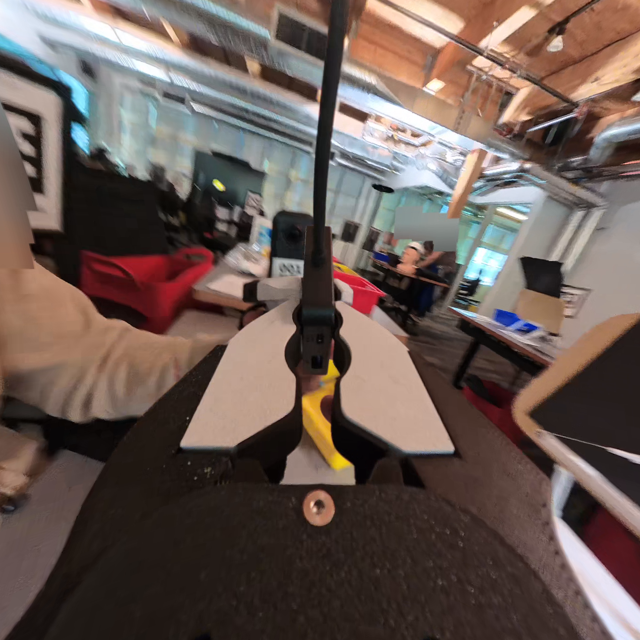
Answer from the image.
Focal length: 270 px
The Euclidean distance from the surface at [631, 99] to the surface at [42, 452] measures 221 inches.
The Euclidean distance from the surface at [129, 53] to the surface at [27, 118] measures 231 inches.
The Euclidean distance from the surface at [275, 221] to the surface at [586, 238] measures 225 inches.
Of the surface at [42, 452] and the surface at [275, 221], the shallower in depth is the surface at [275, 221].
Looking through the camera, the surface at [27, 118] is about 19 inches away.
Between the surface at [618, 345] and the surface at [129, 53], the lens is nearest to the surface at [618, 345].
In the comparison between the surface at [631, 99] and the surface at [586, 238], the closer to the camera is the surface at [631, 99].
